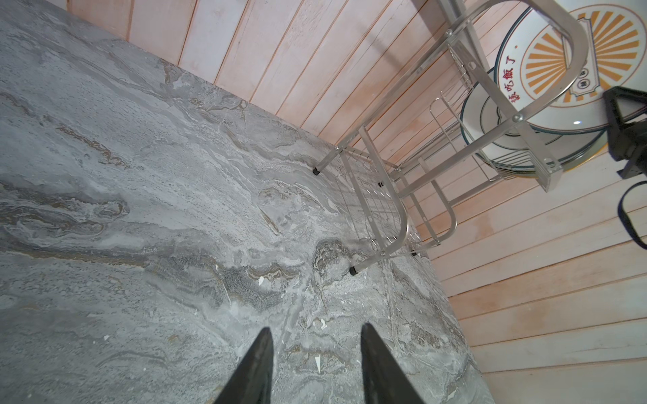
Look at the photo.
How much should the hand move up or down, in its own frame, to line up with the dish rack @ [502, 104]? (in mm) Up 68 mm.
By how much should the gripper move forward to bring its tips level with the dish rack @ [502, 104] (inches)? 10 in.
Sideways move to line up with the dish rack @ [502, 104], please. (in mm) Right 245 mm.
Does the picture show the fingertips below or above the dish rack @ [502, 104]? Below.
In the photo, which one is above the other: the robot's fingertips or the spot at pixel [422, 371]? The robot's fingertips.
